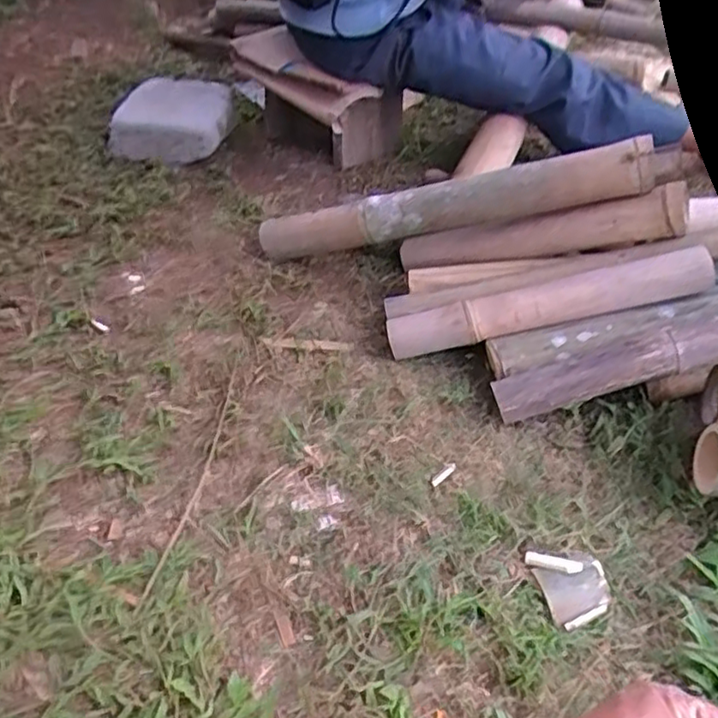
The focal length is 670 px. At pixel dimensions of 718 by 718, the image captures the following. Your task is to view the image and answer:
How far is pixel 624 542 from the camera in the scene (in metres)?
0.705

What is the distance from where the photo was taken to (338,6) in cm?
106.2

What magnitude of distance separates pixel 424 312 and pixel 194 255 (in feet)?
1.337

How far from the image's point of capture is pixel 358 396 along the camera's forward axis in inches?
33.33

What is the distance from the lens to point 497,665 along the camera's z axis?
618 millimetres

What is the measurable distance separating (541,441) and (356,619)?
31.9 centimetres

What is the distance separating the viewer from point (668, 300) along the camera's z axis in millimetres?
828

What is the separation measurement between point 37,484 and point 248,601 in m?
0.257

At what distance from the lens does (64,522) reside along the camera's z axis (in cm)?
69.5

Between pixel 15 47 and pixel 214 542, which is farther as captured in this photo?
pixel 15 47

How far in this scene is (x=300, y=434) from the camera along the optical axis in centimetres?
79.0

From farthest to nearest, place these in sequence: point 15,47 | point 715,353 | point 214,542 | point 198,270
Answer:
point 15,47 → point 198,270 → point 715,353 → point 214,542

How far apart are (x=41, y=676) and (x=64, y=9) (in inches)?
58.63

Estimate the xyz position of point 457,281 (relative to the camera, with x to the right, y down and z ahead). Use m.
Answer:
(0.136, -0.107, 0.923)

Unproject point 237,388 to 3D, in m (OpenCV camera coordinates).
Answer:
(-0.153, 0.037, 0.842)

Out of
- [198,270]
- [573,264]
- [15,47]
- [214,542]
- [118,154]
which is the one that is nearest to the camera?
[214,542]

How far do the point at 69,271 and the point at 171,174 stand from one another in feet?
1.026

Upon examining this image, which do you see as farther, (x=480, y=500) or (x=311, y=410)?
(x=311, y=410)

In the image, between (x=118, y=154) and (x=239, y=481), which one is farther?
(x=118, y=154)

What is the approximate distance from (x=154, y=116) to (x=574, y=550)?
1049 millimetres

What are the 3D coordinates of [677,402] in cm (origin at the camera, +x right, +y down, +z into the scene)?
(39.6, 5.4, 83.0)

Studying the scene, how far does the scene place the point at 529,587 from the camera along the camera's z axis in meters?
0.671

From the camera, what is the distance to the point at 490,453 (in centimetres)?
78.8
